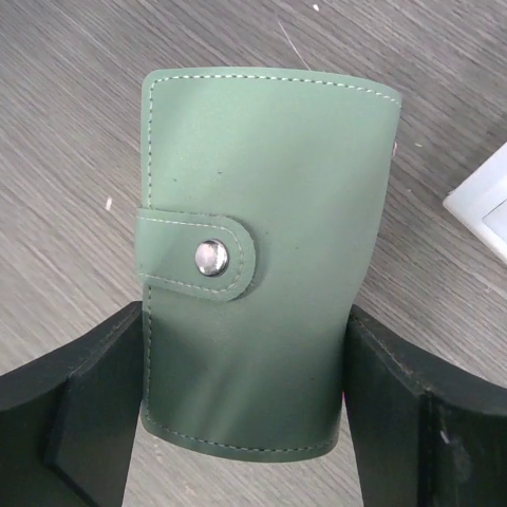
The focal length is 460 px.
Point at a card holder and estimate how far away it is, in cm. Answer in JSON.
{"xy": [267, 139], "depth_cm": 11.5}
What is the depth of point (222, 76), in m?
0.12
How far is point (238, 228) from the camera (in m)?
0.12
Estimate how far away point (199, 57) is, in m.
0.24
